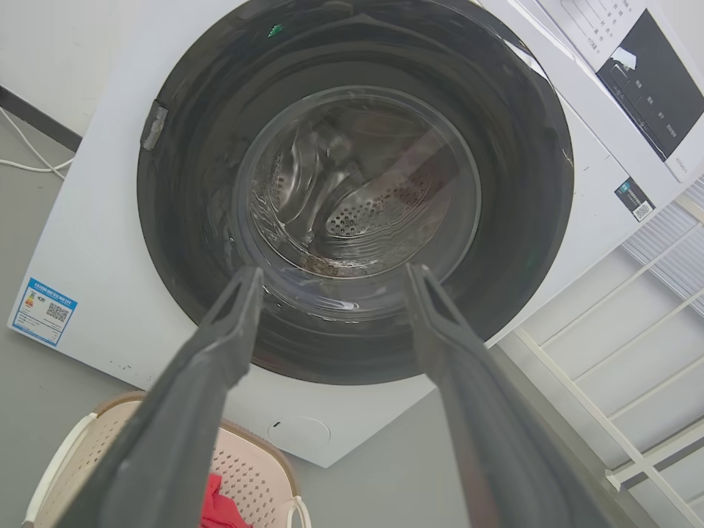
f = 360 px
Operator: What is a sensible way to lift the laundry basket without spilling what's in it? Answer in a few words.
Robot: Hold both handles, keep it level.
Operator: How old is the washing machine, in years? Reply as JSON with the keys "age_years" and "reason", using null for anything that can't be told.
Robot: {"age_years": null, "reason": "The photo doesn't show how old the machine is."}
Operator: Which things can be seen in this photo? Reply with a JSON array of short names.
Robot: ["washing machine", "laundry basket", "red cloth", "gripper fingers", "white metal rack", "white cable", "blue and white sticker"]
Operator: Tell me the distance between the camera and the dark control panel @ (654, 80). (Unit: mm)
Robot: 397 millimeters
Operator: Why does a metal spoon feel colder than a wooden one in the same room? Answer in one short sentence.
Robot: Metal conducts heat away from your hand faster than wood does.
